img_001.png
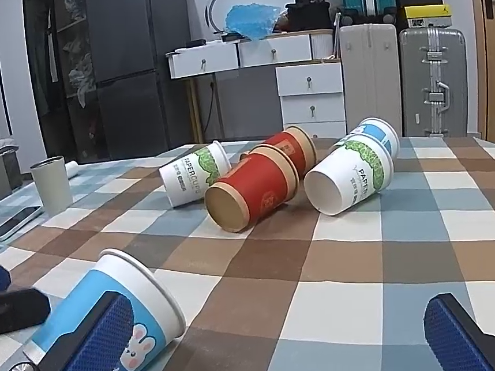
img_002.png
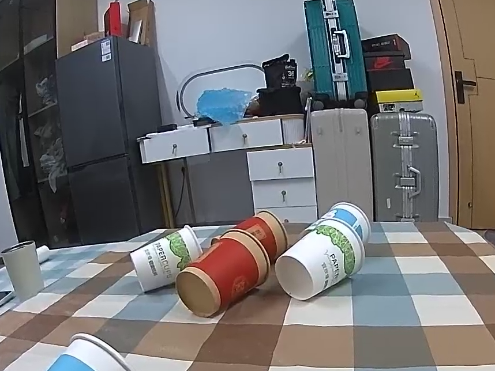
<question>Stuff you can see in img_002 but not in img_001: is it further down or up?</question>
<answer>up</answer>
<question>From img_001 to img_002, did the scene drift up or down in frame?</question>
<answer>down</answer>
